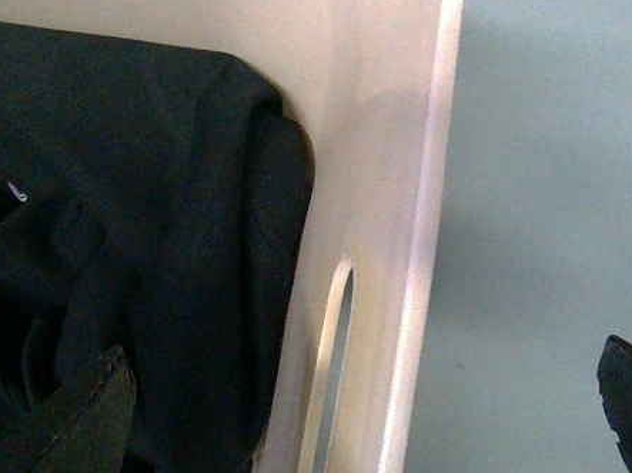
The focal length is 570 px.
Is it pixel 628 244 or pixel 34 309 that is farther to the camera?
pixel 628 244

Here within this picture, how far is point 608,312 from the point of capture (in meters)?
0.32

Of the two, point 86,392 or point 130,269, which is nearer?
point 86,392

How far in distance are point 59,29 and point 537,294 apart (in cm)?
27.1

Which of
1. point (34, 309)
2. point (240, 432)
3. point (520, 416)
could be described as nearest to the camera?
point (240, 432)

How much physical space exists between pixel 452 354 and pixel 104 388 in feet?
0.83

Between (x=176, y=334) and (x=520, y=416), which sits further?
(x=520, y=416)

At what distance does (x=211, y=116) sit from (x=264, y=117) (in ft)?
0.06

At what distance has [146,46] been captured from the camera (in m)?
0.21

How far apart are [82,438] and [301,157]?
0.14m

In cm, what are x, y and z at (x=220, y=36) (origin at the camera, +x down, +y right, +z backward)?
(-7.4, -3.5, -20.8)

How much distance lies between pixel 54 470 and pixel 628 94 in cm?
35.8

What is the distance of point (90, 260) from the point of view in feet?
0.74

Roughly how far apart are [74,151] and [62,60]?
0.03 m

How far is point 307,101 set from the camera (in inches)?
7.80

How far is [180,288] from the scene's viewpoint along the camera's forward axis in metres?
0.19

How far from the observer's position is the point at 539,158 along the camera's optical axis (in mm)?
326

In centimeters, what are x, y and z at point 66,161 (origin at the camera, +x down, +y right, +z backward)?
(-2.7, -9.1, -20.4)

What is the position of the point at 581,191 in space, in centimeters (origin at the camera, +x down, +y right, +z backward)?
(-2.6, 15.2, -32.7)

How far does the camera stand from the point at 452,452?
30.8cm

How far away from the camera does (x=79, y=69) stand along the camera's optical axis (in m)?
0.20

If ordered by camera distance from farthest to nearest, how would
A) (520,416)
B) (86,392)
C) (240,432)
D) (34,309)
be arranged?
(520,416) > (34,309) > (240,432) > (86,392)

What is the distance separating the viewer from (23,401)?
0.21 metres
